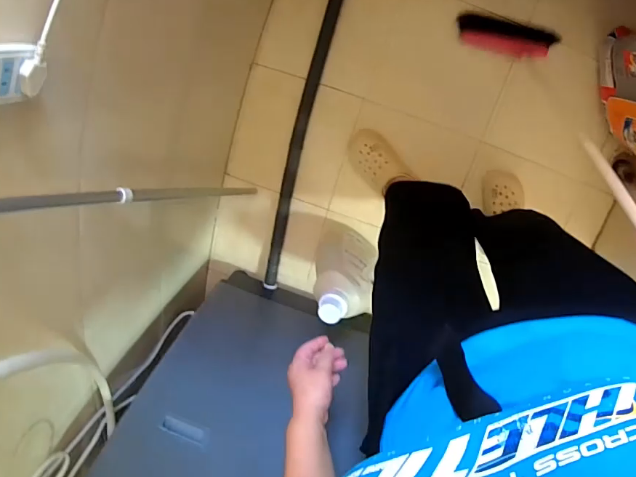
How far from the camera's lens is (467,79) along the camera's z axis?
951 mm

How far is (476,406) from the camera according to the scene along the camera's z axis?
28.4cm

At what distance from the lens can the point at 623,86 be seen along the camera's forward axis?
2.482 feet

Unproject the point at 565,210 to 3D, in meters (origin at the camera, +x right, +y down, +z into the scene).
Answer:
(0.609, -0.066, 0.988)

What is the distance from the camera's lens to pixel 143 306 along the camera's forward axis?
92.9 cm

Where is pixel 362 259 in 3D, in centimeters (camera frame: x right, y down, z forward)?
(10.3, 4.7, 103.3)

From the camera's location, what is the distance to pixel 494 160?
99.5 centimetres

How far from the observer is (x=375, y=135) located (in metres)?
1.04

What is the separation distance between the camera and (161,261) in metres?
1.02

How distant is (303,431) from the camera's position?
0.49 meters

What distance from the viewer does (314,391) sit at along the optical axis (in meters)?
0.53
